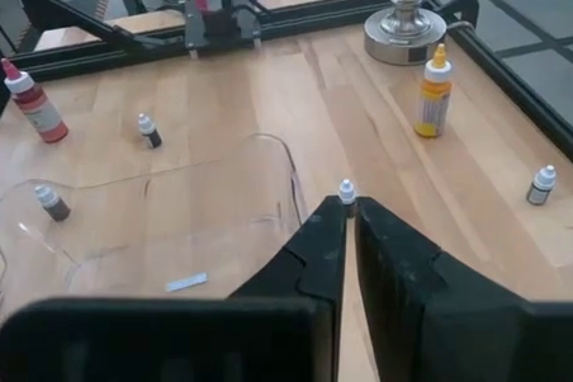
the yellow bottle located at x=436, y=85 forward offset from the jaw tips along the gripper's axis: 14.0 in.
left or right from the jaws to the yellow bottle located at x=436, y=85: Right.
